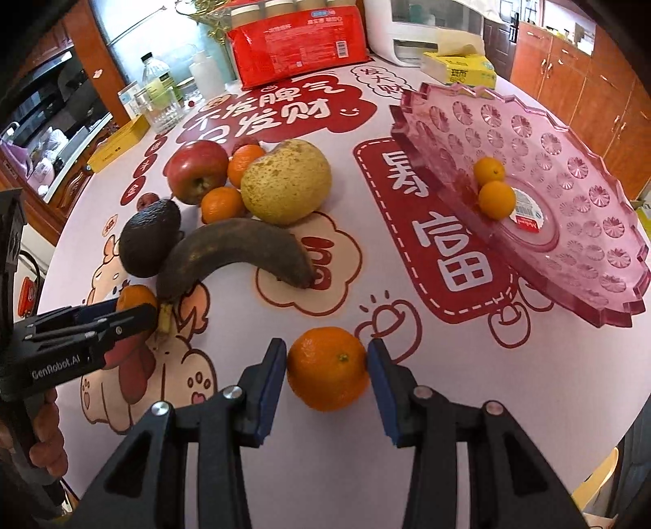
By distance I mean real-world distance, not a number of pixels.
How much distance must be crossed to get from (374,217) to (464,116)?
0.162 m

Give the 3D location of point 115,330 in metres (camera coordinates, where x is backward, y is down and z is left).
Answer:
(-0.115, 0.032, 0.135)

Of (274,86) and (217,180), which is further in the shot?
(274,86)

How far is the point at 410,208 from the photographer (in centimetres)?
19.1

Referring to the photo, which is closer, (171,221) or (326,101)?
(171,221)

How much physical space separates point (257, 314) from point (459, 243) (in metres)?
0.160

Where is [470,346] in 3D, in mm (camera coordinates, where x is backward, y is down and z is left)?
(-138, 43, -94)

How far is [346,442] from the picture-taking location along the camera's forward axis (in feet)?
0.407

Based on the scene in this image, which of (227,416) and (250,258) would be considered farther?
(250,258)

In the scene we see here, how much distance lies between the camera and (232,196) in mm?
185

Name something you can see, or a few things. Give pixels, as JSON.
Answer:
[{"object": "tissue box", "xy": [460, 67]}, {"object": "pink glass plate", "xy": [578, 228]}, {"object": "red package", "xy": [297, 45]}]

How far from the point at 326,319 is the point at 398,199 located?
118 mm

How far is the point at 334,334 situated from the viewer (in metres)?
0.117

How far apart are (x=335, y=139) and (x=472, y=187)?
154 millimetres

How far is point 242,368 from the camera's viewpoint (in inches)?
5.98

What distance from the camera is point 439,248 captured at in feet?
0.564

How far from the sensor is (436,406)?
0.067 m

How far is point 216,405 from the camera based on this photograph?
0.222 feet
